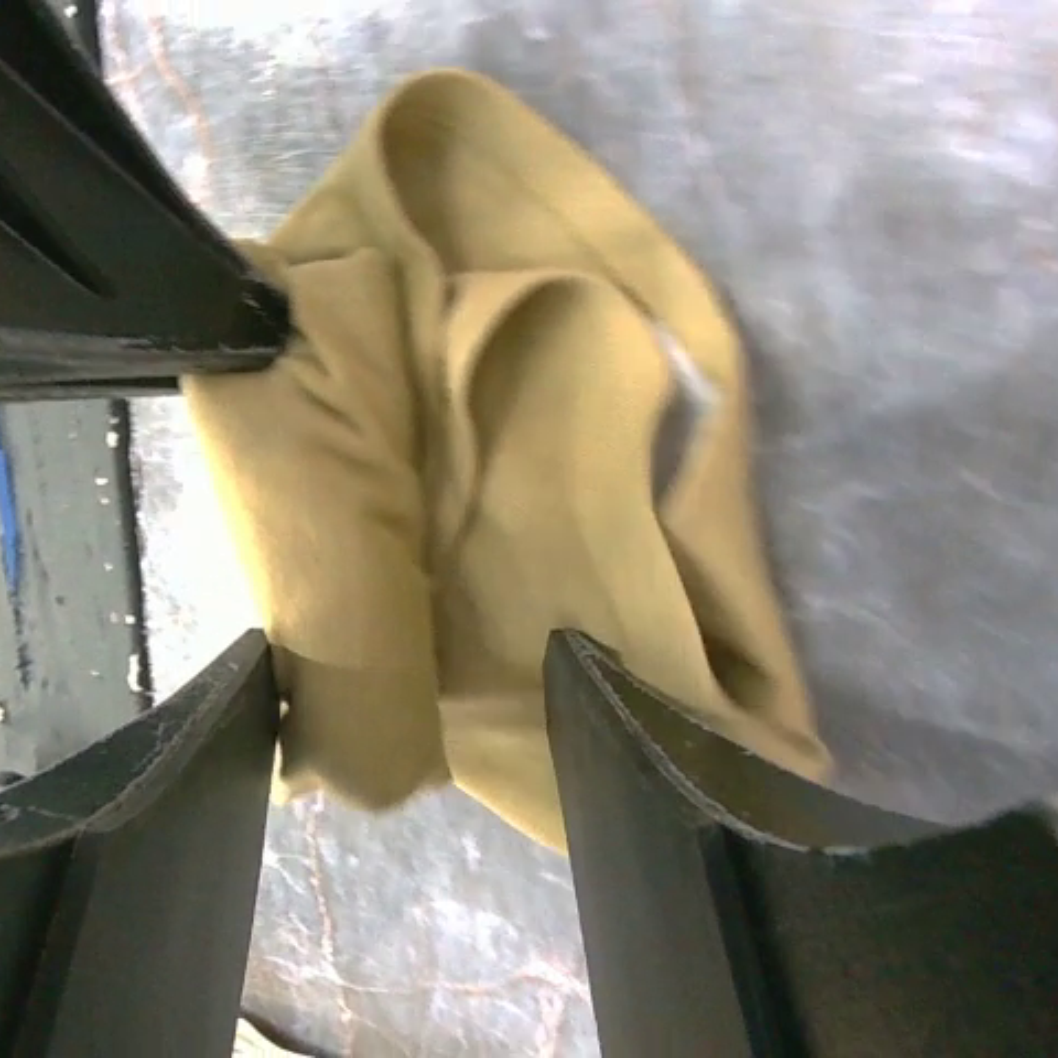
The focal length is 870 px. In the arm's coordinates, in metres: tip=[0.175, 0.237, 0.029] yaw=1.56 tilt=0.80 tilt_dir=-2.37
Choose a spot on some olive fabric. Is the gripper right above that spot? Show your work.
Olive fabric: pixel (437, 494)
Spot straight below the gripper: (414, 651)
Error right in the image ≈ -0.002 m
Error up in the image ≈ 0.026 m
Image right, in the arm's axes = (cos(yaw), sin(yaw)) = (cos(1.56), sin(1.56)) = (0.011, 1.000)
Image up, in the arm's axes = (-sin(yaw), cos(yaw)) = (-1.000, 0.011)
Move = error right × image right + error up × image up = -0.002 × (0.011, 1.000) + 0.026 × (-1.000, 0.011) = (-0.026, -0.002) m
Goal = tip + move = (0.175, 0.237) + (-0.026, -0.002) = (0.149, 0.235) m
Distance to move = √((-0.026)² + (-0.002)²) = 0.026 m
Lined up (within 0.02 m)? 0.026 ≥ 0.02, so no
